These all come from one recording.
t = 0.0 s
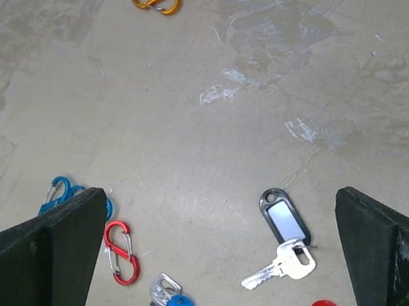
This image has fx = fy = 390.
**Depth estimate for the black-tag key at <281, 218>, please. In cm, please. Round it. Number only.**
27

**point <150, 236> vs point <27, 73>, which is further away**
point <27, 73>

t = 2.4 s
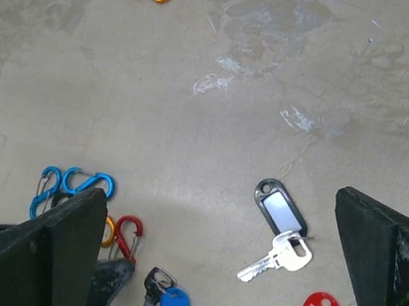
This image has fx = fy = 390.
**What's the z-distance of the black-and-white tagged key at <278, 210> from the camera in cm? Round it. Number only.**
26

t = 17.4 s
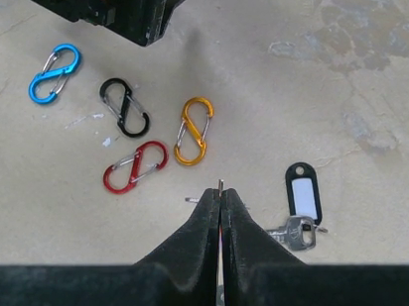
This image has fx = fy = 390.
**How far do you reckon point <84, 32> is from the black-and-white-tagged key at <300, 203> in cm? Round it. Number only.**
21

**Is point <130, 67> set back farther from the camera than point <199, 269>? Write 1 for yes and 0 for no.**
1

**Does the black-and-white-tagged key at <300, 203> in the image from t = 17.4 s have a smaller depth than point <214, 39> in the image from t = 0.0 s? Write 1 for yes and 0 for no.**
1

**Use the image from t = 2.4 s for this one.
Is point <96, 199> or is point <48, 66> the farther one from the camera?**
point <48, 66>

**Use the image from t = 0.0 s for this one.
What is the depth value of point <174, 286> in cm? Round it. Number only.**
29

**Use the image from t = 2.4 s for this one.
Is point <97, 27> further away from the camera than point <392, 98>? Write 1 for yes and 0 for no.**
1

